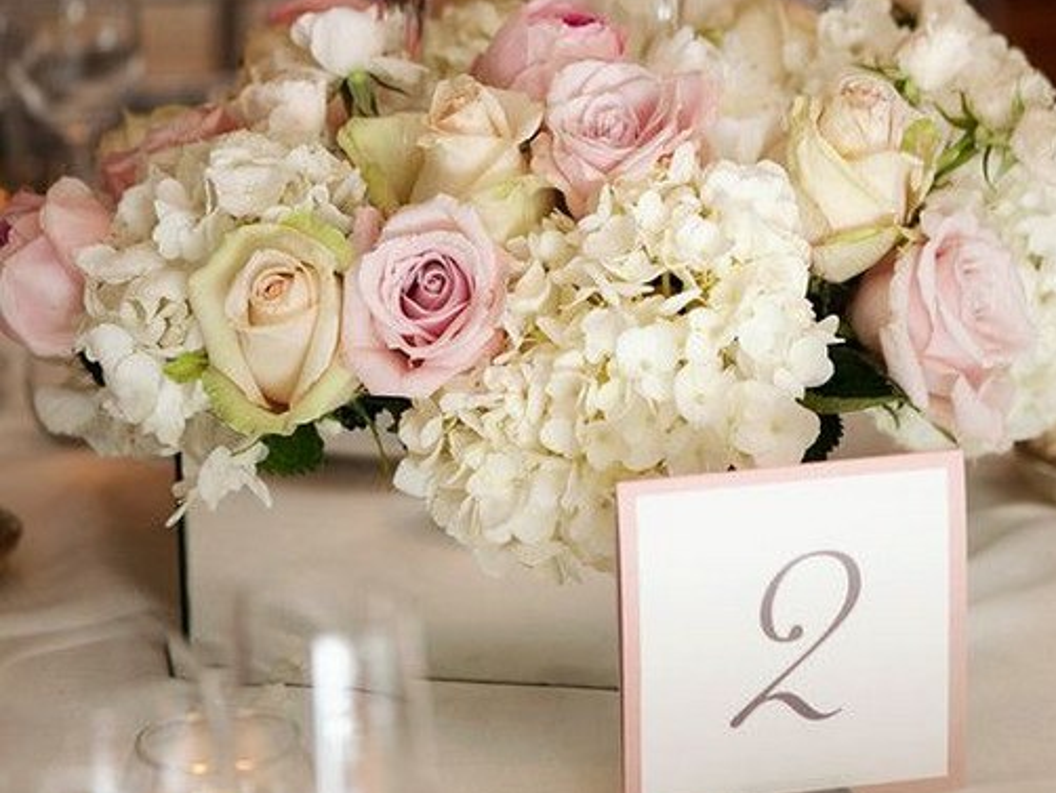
the white hydrangea bloom near (627, 364) overall length (meters): 0.17
the table number card near (792, 634) width (real) (meters): 0.15
measured depth of the table number card near (792, 634) (meters): 1.52
